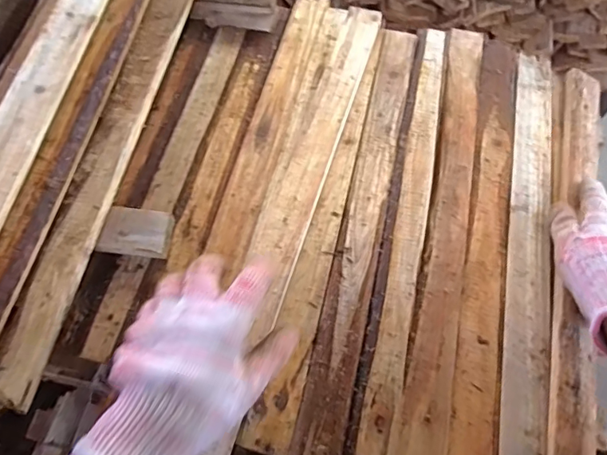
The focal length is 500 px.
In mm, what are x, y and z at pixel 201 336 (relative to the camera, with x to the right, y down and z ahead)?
(-68, 73, 339)

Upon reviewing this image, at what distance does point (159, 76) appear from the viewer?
1.735 feet

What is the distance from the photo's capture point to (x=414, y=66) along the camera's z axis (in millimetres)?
586

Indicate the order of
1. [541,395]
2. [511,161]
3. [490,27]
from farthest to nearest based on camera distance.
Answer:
[490,27] → [511,161] → [541,395]

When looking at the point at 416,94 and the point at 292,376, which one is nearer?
the point at 292,376

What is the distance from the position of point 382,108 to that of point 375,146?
0.053 meters

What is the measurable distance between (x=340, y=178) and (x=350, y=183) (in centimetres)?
1.2

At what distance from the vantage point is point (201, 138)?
21.54 inches

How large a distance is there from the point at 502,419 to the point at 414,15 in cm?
126.8

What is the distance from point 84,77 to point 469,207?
0.408 meters

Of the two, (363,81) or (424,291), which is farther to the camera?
(363,81)

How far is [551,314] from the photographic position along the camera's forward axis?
0.444 meters

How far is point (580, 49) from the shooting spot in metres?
1.377

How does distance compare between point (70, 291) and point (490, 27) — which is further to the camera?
point (490, 27)

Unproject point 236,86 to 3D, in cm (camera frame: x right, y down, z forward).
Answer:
(-7.7, -16.4, 57.9)

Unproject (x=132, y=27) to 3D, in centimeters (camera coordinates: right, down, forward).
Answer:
(-18.7, -22.0, 55.2)

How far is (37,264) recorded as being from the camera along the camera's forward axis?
1.422 feet

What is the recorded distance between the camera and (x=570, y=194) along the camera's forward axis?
503 mm

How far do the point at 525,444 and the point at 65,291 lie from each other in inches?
15.59

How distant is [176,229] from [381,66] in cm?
30.4

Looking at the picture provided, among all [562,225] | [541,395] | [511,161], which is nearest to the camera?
[541,395]

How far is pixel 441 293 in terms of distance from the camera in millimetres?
457

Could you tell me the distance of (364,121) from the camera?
548 mm
